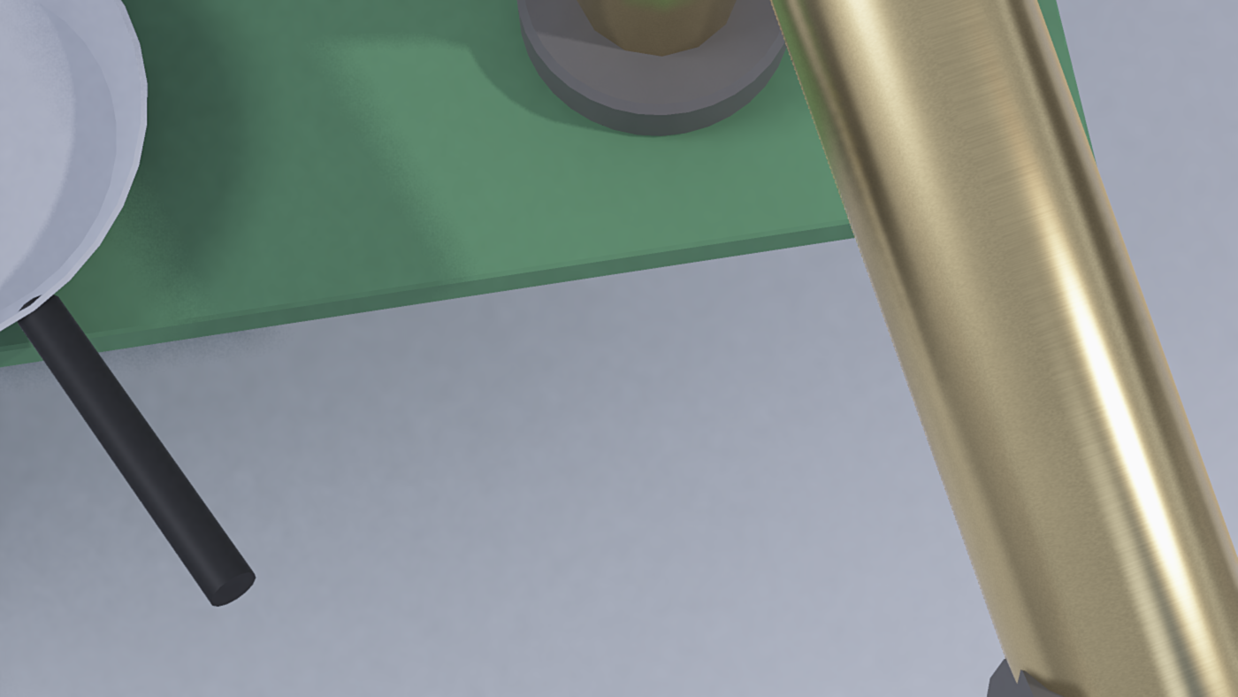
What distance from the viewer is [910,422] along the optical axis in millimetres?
1553

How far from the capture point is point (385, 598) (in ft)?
4.952

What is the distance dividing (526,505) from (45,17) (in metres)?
0.819

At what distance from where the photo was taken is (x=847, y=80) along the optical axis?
1.651ft

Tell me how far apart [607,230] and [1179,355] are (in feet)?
3.177

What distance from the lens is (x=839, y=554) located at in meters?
1.521

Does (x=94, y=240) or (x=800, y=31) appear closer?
(x=800, y=31)

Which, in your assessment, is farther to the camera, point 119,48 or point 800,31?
point 119,48

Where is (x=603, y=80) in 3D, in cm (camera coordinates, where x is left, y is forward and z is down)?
(0.7, 76.4, -12.9)

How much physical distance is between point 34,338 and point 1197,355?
119.3 cm

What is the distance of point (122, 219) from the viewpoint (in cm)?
78.3

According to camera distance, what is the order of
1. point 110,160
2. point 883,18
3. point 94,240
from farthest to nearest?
point 110,160, point 94,240, point 883,18

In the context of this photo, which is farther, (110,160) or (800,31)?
(110,160)

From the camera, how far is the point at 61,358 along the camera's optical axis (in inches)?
28.13

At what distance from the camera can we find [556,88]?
78.5 cm

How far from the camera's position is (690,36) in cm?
75.4

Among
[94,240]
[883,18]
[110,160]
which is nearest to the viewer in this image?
[883,18]

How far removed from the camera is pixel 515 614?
59.30 inches

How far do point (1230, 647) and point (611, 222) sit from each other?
0.383 m

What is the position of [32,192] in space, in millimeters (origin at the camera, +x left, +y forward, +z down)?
(290, 782, -77)

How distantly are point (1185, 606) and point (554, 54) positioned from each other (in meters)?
0.412

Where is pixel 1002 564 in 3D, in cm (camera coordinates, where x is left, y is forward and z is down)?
(-12.2, 50.6, 6.9)

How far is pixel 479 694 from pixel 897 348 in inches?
41.03
